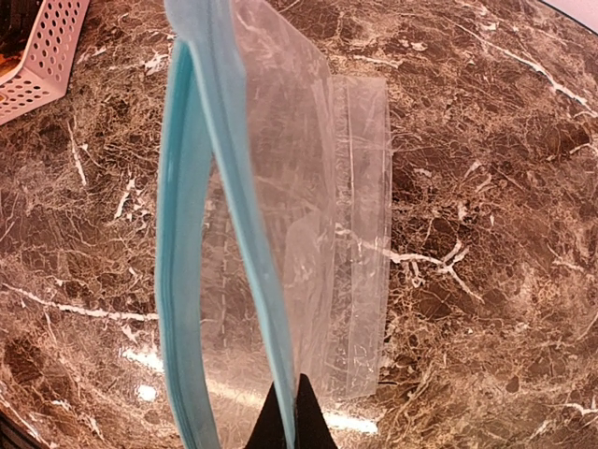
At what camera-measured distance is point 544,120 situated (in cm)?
24.4

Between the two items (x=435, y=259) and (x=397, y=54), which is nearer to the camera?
(x=435, y=259)

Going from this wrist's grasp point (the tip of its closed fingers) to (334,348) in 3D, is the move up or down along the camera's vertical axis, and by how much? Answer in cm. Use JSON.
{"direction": "down", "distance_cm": 4.4}

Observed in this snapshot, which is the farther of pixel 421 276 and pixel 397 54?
pixel 397 54

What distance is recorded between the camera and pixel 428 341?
231 millimetres

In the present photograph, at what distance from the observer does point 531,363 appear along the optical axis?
0.717 feet

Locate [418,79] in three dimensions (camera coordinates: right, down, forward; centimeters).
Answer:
(11.7, -13.4, 25.7)

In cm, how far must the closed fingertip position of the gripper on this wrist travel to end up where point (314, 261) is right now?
14.4

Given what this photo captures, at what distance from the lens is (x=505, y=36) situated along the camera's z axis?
257 mm

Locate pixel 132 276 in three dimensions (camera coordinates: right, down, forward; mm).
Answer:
(-138, 45, 255)

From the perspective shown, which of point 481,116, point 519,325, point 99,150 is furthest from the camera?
point 99,150

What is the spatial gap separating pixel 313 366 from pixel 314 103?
0.21 meters

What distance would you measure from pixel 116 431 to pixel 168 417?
7.0 cm

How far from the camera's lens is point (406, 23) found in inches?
10.44

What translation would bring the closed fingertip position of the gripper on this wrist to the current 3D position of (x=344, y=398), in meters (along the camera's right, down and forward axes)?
(0.043, 0.087, 0.137)

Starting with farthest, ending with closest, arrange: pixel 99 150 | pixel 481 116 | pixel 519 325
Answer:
pixel 99 150, pixel 481 116, pixel 519 325

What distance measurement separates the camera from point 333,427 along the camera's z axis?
228 mm

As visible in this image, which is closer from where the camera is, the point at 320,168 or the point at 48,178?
the point at 320,168

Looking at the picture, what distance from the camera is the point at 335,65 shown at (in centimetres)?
26.4

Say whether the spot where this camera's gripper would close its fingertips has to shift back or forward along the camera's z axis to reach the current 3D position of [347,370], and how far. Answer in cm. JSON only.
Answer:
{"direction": "forward", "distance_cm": 14.0}

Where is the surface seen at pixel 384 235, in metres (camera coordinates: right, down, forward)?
(0.074, 0.008, 0.244)

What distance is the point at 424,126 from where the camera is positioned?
251 mm

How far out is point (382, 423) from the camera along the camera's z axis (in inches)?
8.85

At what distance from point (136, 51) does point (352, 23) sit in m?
0.23

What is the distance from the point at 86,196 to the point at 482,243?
36.4 centimetres
